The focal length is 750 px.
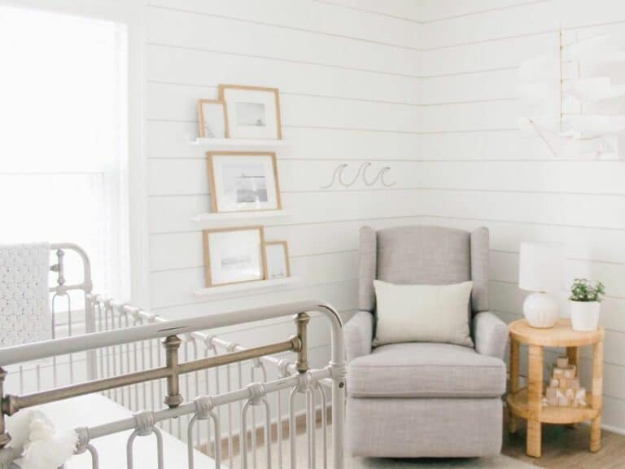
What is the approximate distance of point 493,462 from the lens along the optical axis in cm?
328

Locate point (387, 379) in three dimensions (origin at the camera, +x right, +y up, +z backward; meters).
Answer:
(0.31, -0.60, -3.12)

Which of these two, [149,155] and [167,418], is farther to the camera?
[149,155]

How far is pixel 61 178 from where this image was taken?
3.00m

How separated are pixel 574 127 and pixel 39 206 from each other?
231 cm

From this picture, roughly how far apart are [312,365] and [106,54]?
6.07ft

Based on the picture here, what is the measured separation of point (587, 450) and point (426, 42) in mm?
2339

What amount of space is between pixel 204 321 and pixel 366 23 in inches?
110

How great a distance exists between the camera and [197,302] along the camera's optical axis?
3.39 meters

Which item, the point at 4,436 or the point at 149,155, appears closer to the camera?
the point at 4,436

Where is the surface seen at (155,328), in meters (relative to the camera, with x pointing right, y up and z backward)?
(-0.33, -0.19, -1.55)

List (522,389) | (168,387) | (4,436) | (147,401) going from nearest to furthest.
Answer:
(4,436) < (168,387) < (147,401) < (522,389)

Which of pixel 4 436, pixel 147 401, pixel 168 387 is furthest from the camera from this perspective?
pixel 147 401

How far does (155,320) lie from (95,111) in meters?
1.10

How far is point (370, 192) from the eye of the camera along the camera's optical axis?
4102 millimetres

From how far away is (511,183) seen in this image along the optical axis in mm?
3928

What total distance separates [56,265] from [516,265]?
232cm

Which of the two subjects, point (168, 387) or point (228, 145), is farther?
point (228, 145)

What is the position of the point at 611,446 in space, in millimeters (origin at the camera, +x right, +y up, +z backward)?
(1380, -978, -3467)

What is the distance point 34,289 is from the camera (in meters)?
2.56

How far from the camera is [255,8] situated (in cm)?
353

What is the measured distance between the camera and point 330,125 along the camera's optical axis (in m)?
3.88

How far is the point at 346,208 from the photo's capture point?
398cm
